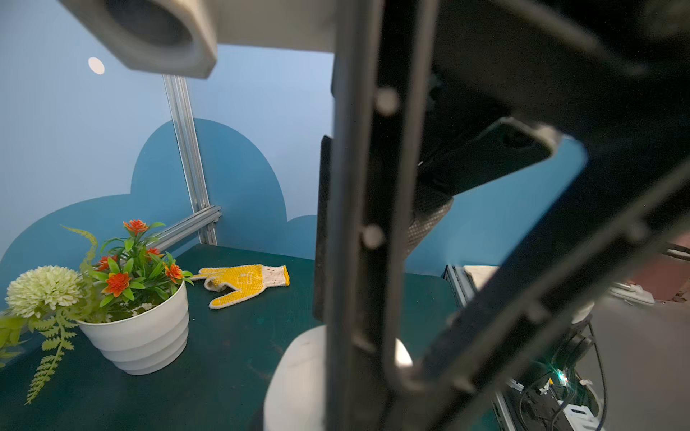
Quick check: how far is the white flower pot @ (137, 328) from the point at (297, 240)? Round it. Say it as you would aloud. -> forty-four centimetres
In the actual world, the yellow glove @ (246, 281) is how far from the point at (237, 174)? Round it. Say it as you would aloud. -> twenty-eight centimetres
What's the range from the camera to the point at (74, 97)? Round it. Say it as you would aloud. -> forty-one centimetres
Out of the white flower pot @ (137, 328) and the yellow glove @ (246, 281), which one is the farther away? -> the yellow glove
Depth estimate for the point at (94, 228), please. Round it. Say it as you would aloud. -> forty-six centimetres
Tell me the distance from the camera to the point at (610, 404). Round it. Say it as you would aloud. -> thirty-seven centimetres
